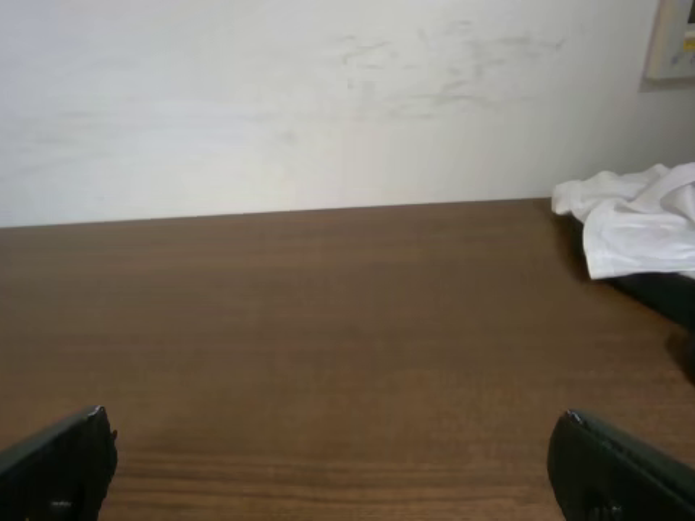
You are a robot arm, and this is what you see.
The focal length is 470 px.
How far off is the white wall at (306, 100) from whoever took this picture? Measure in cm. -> about 56.7 centimetres
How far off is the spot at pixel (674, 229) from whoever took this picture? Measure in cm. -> about 47.5 centimetres
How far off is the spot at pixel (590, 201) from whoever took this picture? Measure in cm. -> about 52.3 centimetres
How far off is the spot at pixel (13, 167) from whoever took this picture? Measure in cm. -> about 60.6 centimetres
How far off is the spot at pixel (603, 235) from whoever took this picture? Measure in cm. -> about 46.7 centimetres
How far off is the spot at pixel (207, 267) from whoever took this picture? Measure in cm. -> about 51.7 centimetres
